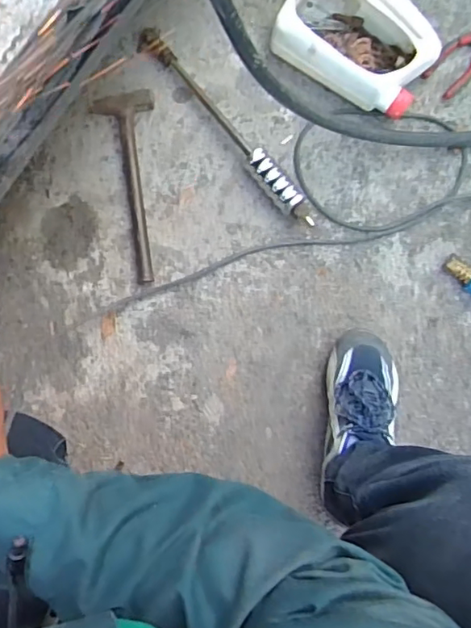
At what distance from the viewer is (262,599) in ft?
1.123

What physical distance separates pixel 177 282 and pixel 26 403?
0.285m

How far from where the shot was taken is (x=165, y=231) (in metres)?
0.851

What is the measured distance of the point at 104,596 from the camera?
0.367 m

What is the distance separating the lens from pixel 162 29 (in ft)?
2.870

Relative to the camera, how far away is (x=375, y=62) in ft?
2.758

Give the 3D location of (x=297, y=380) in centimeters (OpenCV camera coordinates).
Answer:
(9.3, 10.0, 83.3)

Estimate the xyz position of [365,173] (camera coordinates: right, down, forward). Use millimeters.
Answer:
(206, -222, 862)

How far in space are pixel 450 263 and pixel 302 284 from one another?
227 millimetres

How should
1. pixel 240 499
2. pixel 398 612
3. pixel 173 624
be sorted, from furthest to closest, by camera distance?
pixel 240 499, pixel 173 624, pixel 398 612

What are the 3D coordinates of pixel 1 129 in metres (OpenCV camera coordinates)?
(-0.201, -0.159, 0.485)

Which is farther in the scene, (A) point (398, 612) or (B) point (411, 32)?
(B) point (411, 32)

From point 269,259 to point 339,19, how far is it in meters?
0.400

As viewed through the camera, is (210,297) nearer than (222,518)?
No

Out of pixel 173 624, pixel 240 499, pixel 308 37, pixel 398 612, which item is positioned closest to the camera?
pixel 398 612

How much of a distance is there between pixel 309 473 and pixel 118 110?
61.6 centimetres

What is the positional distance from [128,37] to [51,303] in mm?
434

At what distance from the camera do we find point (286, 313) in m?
0.843

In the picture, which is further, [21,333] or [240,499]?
[21,333]

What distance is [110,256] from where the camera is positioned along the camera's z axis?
33.54 inches

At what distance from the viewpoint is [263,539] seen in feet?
1.177

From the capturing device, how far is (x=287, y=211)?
2.704 feet

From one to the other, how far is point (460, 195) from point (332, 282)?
0.815 ft
